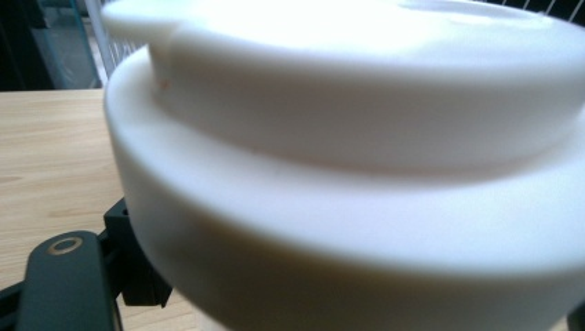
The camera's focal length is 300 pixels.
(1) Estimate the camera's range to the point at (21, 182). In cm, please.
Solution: 27.6 centimetres.
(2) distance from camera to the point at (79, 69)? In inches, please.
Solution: 63.1 inches.
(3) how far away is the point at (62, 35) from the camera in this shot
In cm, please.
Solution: 142.6 centimetres.
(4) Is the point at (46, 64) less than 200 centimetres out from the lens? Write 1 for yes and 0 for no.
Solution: 1
